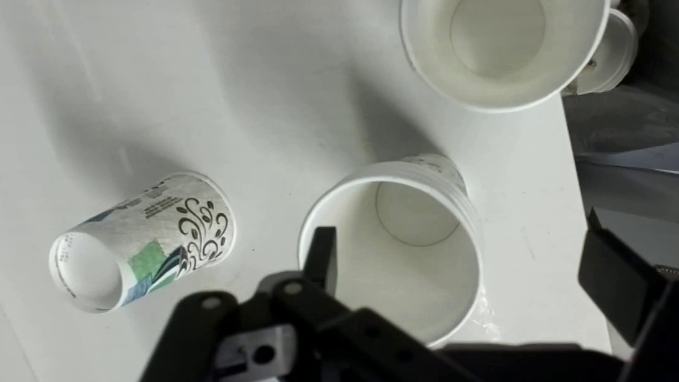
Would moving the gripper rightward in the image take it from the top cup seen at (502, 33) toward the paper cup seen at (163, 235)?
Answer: no
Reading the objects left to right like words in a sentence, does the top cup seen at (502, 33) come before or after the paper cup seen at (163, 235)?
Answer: after
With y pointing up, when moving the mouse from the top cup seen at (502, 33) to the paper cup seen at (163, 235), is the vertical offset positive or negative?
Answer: negative
